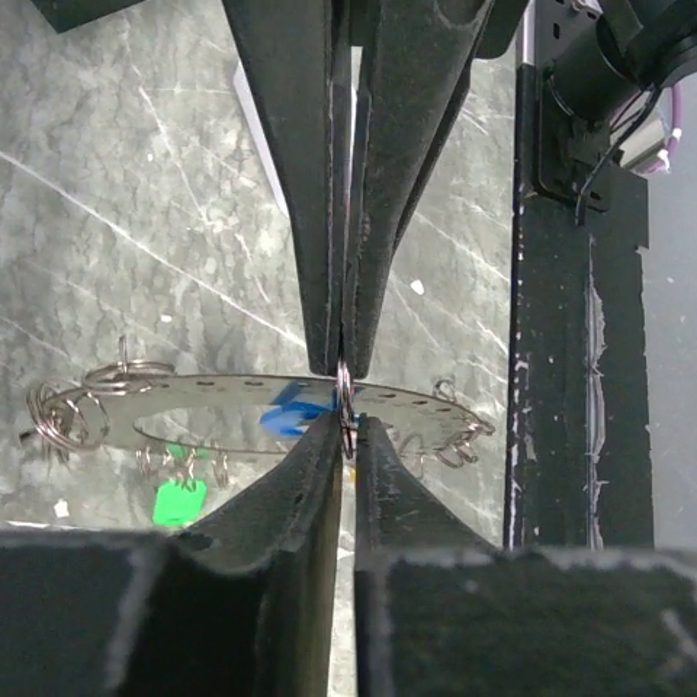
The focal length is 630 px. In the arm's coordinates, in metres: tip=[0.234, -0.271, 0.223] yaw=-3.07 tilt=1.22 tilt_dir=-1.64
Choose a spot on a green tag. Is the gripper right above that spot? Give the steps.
Green tag: at (180, 500)
Going straight down, the gripper lands at: (224, 494)
Error right in the image ≈ -0.022 m
Error up in the image ≈ -0.004 m
Image right, in the arm's axes = (cos(yaw), sin(yaw)) = (cos(-3.07), sin(-3.07)) = (-0.997, -0.072)
Image up, in the arm's axes = (-sin(yaw), cos(yaw)) = (0.072, -0.997)
Move = error right × image right + error up × image up = -0.022 × (-0.997, -0.072) + (-0.004) × (0.072, -0.997) = (0.022, 0.006) m
Target = tip + move = (0.234, -0.271) + (0.022, 0.006) = (0.256, -0.265) m
Distance to move = √(0.022² + 0.006²) = 0.023 m
Lined up (within 0.02 m)? 0.023 ≥ 0.02, so no
